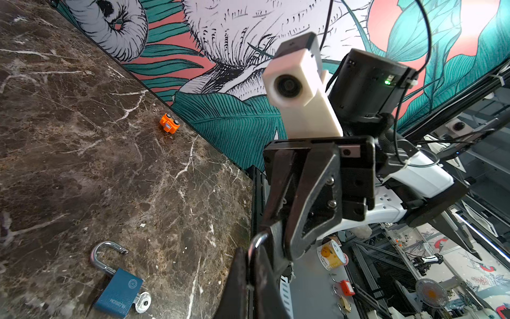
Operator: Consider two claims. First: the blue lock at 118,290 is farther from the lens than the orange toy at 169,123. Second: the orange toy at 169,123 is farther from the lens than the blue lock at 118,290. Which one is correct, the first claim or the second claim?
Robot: The second claim
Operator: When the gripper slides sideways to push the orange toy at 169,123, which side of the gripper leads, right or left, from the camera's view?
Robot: Left
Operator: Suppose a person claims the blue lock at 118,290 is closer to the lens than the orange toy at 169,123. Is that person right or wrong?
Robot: Right
